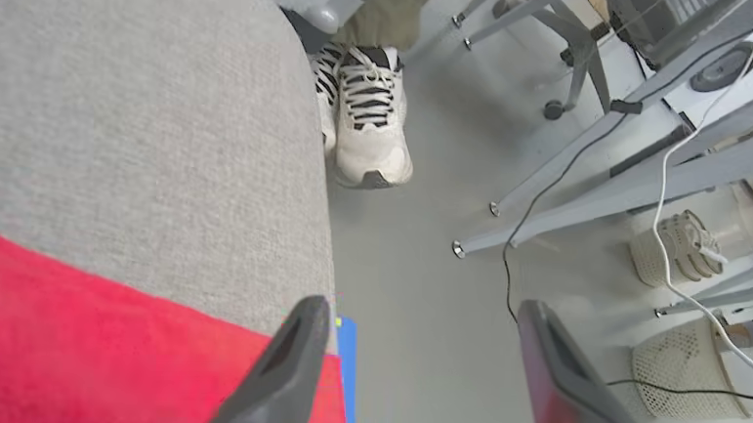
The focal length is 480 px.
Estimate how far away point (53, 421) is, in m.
0.136
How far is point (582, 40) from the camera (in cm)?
157.3
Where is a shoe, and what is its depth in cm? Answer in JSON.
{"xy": [373, 159], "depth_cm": 68.3}
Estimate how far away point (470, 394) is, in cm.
98.5
